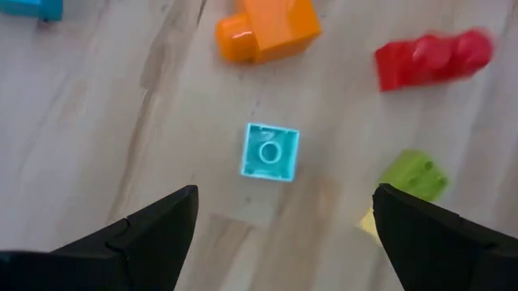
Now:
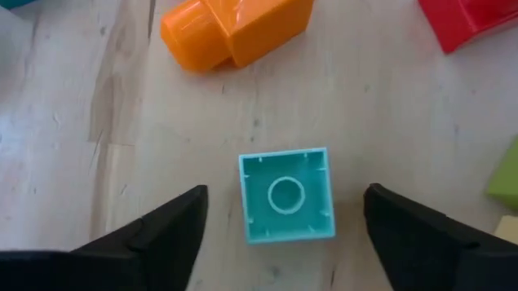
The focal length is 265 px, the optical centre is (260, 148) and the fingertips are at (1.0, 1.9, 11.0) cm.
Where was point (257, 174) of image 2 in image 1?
[255, 136]
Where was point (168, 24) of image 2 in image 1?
[224, 26]
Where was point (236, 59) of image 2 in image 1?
[257, 61]
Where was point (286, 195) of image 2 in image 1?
[269, 152]
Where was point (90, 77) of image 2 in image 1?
[150, 39]
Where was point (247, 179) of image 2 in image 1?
[249, 138]
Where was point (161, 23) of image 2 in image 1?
[218, 23]
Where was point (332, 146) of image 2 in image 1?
[302, 130]
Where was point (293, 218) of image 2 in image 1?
[270, 166]
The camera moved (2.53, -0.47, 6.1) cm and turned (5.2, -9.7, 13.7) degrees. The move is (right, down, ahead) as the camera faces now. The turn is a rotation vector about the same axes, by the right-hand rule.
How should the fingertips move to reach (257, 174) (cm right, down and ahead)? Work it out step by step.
Match in image 1: (255, 136)
Lens distortion: small
Corrected for the turn = (255, 136) rotated by (-5.2, 9.7, -13.7) degrees = (300, 156)
Shift in x = 300 - 257 = 43 px
Pixels from centre = 300 - 260 = 40 px
Depth = (focal length * move right - pixels from centre * move ahead) / shift = (265 * 2.53 - 40 * 6.1) / 43 = (670.45 - 244) / 43 = 426.45 / 43 = 9.9 cm
Right of the camera = (x - centre x) * depth / focal length = (257 - 260) * 9.9 / 265 = -0.1 cm
Down from the camera = (y - centre y) * depth / focal length = (174 - 148) * 9.9 / 265 = 1.0 cm
Offset = (right, down, depth) - fingertips = (-0.1, 1.0, 9.9) - (1.0, 1.9, 11.0) = (-1.1, -0.9, -1.1) cm
Between the fingers? maybe
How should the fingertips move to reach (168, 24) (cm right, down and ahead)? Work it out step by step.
Match in image 1: (224, 26)
Lens distortion: small
Corrected for the turn = (224, 26) rotated by (-5.2, 9.7, -13.7) degrees = (246, 62)
Shift in x = 246 - 168 = 78 px
Pixels from centre = 246 - 260 = -14 px
Depth = (focal length * move right - pixels from centre * move ahead) / shift = (265 * 2.53 - (-14) * 6.1) / 78 = (670.45 - (-85.4)) / 78 = 755.85 / 78 = 9.7 cm
Right of the camera = (x - centre x) * depth / focal length = (168 - 260) * 9.7 / 265 = -3.4 cm
Down from the camera = (y - centre y) * depth / focal length = (24 - 148) * 9.7 / 265 = -4.5 cm
Offset = (right, down, depth) - fingertips = (-3.4, -4.5, 9.7) - (1.0, 1.9, 11.0) = (-4.4, -6.4, -1.3) cm
Between the fingers? no
